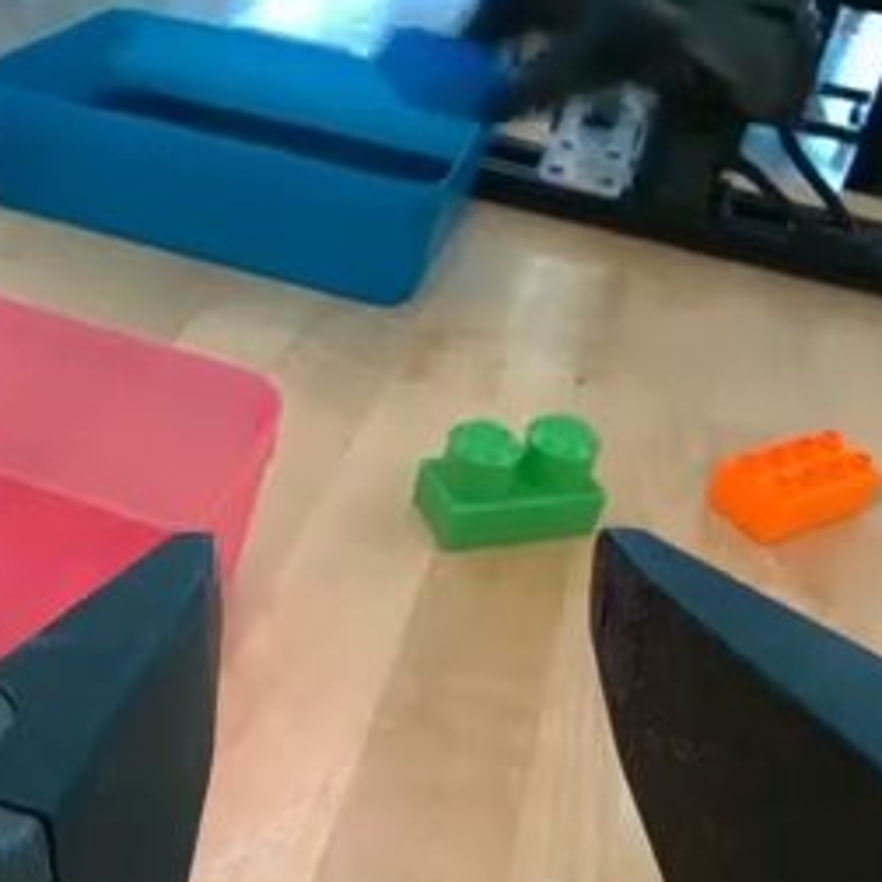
Any idea how wide the orange block at [792, 488] is? Report lengths in cm. Say it as you would aloud.
=> four centimetres
Any idea how wide the small green studded brick at [505, 491] is? Report lengths in cm. Say it as you would aloud.
=> four centimetres
In the actual world, the orange block at [792, 488] is how far from the small green studded brick at [505, 491]? Report lengths in cm. Say it as you would aloud.
=> twelve centimetres
i need the depth for the orange block at [792, 488]
Report lengths in cm. Say it as you would aloud.
=> forty-three centimetres
The small green studded brick at [505, 491], length end to end? Report lengths in cm. Say it as you would aloud.
=> six centimetres
Could you estimate how far the small green studded brick at [505, 491] is from the camera? Report lengths in cm. Say it as you would aloud.
=> forty-one centimetres
